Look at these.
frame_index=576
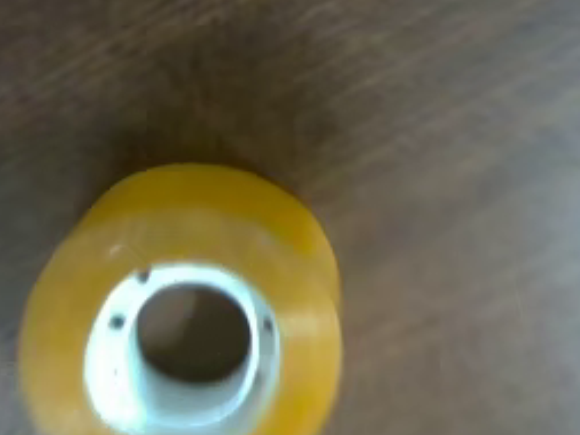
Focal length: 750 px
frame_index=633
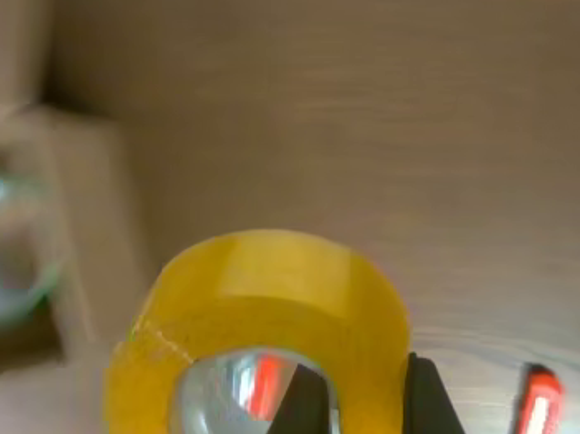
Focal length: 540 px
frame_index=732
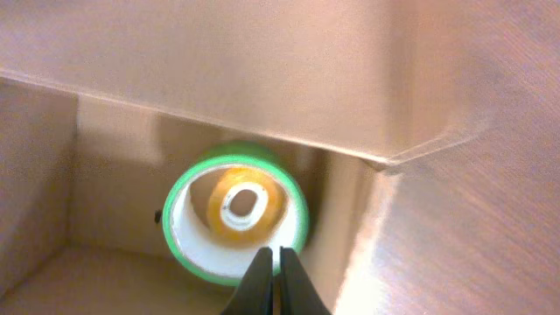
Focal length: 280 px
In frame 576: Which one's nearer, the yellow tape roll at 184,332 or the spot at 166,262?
The spot at 166,262 sits closer.
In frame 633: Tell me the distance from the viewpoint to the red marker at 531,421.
14.4 inches or so.
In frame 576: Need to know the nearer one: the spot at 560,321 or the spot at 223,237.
The spot at 223,237, by the look of it.
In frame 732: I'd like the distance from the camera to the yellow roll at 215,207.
Maybe 8.8 inches.
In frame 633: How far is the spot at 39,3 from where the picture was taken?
Around 15.5 inches.
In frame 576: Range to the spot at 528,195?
Somewhere near 5.0 inches.
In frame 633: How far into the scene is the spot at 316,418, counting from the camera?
That's 2.8 inches.
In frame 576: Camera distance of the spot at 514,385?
Around 5.7 inches.
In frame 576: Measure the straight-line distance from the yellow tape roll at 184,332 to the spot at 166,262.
1.2 inches or so.
